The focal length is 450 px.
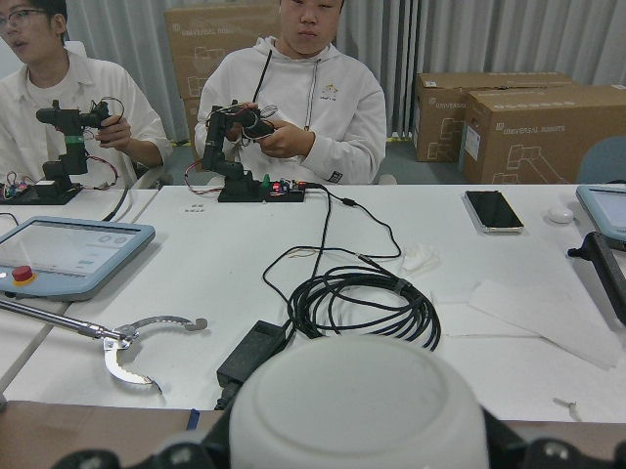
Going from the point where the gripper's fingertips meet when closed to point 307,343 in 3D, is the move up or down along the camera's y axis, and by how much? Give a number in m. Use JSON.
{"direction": "up", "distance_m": 0.025}

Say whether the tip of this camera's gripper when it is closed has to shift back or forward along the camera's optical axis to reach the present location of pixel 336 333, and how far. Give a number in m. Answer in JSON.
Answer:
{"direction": "forward", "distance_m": 0.488}

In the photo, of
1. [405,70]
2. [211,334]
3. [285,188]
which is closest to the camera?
[211,334]

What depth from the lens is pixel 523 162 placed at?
2.473 meters

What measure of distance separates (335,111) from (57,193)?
75.2 cm

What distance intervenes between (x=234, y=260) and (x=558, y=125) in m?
2.177

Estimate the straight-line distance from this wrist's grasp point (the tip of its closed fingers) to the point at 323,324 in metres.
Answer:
0.531

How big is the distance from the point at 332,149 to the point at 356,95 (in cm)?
20.5

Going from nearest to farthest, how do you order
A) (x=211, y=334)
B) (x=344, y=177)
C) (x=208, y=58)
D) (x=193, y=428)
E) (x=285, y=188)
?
(x=193, y=428)
(x=211, y=334)
(x=285, y=188)
(x=344, y=177)
(x=208, y=58)

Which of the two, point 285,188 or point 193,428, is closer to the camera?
point 193,428

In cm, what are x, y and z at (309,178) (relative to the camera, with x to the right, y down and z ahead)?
(-1.6, -15.9, 128.3)

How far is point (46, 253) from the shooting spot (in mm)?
834

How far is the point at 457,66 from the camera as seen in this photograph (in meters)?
3.063

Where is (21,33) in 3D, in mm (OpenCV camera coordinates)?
(-762, -521, 1169)

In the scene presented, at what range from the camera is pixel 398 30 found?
9.708 feet

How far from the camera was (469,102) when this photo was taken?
2606mm

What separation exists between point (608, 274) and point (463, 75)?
254.3cm

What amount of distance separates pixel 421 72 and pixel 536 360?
281.1 centimetres

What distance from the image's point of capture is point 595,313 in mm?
694

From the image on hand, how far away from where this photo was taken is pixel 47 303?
745 millimetres

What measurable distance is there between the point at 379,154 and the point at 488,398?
91.0 centimetres

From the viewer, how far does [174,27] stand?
100.66 inches

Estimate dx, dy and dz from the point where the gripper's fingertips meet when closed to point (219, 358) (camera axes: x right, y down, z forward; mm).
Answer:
(-147, 118, 486)

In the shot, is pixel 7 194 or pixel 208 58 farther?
pixel 208 58

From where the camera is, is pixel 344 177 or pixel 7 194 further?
pixel 344 177

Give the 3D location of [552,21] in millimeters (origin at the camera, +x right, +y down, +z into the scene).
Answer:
(1513, -1366, 2889)

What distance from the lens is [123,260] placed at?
0.809m
